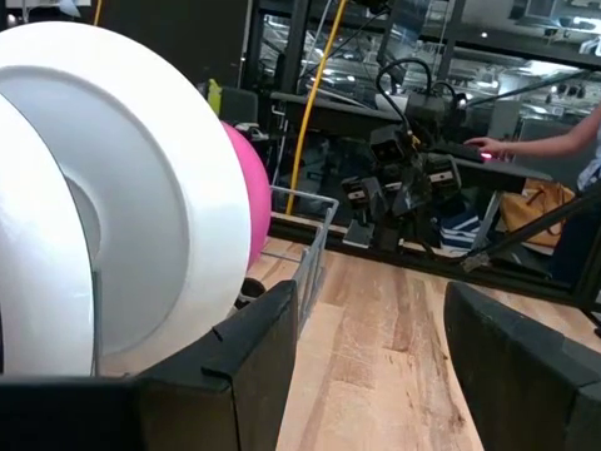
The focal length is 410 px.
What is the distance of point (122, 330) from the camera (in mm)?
237

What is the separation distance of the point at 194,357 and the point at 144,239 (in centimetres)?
18.1

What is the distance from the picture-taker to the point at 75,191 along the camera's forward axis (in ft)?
0.774

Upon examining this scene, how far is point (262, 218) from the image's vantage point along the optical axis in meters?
0.356

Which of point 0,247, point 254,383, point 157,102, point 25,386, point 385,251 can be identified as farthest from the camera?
point 385,251

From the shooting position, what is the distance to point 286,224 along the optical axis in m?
0.774

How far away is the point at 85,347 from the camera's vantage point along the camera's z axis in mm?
132

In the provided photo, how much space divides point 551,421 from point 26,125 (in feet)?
0.536

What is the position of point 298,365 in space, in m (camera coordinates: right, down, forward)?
(-0.001, 0.129, 0.373)

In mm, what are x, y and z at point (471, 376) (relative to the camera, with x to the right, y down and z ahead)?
(36, 32, 83)

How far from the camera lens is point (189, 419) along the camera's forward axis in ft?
0.143

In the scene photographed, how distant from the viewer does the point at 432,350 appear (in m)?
0.429

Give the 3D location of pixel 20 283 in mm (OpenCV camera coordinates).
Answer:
(-81, 17, 122)

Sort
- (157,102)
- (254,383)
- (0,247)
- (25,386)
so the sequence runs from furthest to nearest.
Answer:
(157,102) → (0,247) → (254,383) → (25,386)

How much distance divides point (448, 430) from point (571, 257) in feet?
1.850

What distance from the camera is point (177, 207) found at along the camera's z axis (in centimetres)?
22.5

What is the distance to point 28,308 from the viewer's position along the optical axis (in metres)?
0.122

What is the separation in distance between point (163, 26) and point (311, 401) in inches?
122.46

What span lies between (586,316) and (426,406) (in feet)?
1.644

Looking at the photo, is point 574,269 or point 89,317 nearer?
point 89,317

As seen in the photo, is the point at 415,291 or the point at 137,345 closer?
the point at 137,345

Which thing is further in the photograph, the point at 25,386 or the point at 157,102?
the point at 157,102

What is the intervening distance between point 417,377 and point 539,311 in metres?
0.356
